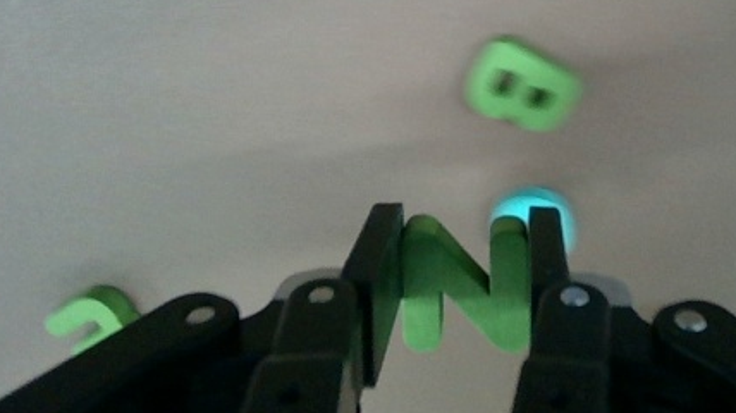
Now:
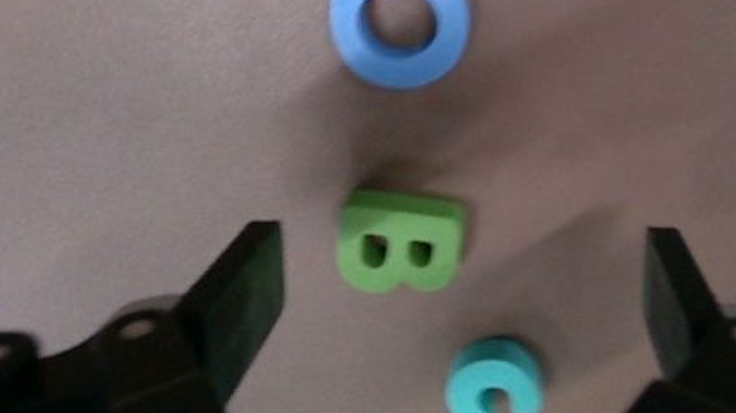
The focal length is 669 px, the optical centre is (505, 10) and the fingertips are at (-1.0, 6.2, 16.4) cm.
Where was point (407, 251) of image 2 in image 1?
[528, 93]
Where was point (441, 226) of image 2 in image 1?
[567, 83]
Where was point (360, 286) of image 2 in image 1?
[477, 108]
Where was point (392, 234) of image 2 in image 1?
[524, 76]
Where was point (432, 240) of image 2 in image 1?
[555, 91]
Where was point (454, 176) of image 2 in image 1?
[590, 52]
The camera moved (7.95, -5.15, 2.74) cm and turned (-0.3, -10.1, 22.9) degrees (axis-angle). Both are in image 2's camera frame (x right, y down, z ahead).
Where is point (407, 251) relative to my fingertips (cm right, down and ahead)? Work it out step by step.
Same point in image 1: (528, 93)
Lens distortion: small
Corrected for the turn = (528, 93) rotated by (0.3, 10.1, -22.9) degrees = (676, 52)
Disparity in x = 676 - 407 = 269 px
Pixels from centre = 676 - 505 = 171 px
Depth = (focal length × move right - pixels from centre × move ahead) / disparity = (669 × 7.95 - 171 × 2.74) / 269 = (5318.55 - 468.54) / 269 = 4850.01 / 269 = 18.0 cm
Right of the camera = (x - centre x) × depth / focal length = (407 - 505) × 18.0 / 669 = -2.6 cm
Down from the camera = (y - centre y) × depth / focal length = (251 - 10) × 18.0 / 669 = 6.5 cm
From the fingertips = (right, down, depth) - fingertips = (-2.6, 6.5, 18.0) - (-1.0, 6.2, 16.4) = (-1.6, 0.3, 1.6) cm
If I closed now, would that point be between the fingertips? no
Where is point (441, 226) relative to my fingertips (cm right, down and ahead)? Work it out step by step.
Same point in image 1: (567, 83)
Lens distortion: small
Corrected for the turn = (567, 83) rotated by (0.3, 10.1, -22.9) degrees = (710, 27)
Disparity in x = 710 - 441 = 269 px
Pixels from centre = 710 - 505 = 205 px
Depth = (focal length × move right - pixels from centre × move ahead) / disparity = (669 × 7.95 - 205 × 2.74) / 269 = (5318.55 - 561.7) / 269 = 4756.85 / 269 = 17.7 cm
Right of the camera = (x - centre x) × depth / focal length = (441 - 505) × 17.7 / 669 = -1.7 cm
Down from the camera = (y - centre y) × depth / focal length = (226 - 10) × 17.7 / 669 = 5.7 cm
From the fingertips = (right, down, depth) - fingertips = (-1.7, 5.7, 17.7) - (-1.0, 6.2, 16.4) = (-0.7, -0.5, 1.3) cm
If I closed now, would that point be between the fingertips? maybe
